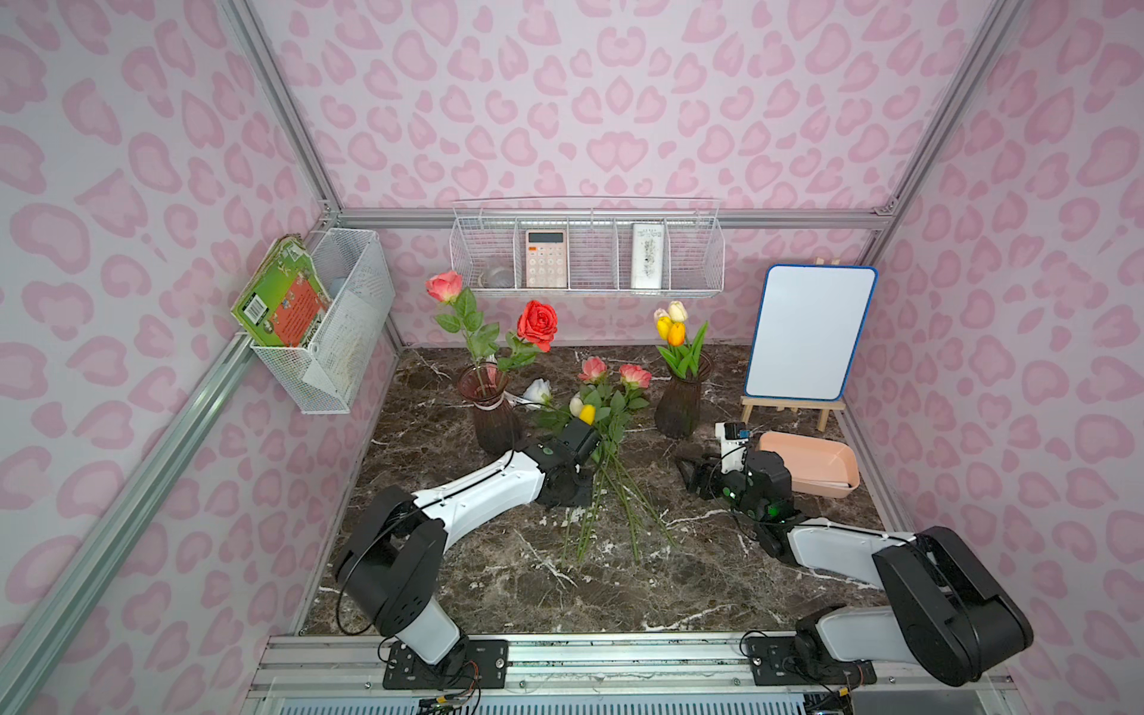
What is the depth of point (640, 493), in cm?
94.9
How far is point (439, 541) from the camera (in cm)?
44.5
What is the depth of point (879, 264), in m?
1.042
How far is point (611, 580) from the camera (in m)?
0.839
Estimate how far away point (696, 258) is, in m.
1.030
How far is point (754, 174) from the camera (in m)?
0.925
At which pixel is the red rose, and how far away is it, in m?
(537, 322), 0.738 m
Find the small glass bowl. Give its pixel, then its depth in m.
(496, 278), 0.940 m
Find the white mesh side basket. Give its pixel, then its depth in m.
(325, 377), 0.740 m
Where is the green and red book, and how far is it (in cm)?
(283, 304), 72.9 cm
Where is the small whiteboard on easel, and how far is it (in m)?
(802, 355), 0.961 m
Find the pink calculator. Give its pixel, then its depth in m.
(547, 252), 0.954 m
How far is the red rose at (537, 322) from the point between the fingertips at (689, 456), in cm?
41.3
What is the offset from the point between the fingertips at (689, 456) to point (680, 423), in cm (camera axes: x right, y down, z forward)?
0.3, -5.7, 9.7
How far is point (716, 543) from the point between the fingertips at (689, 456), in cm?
17.7
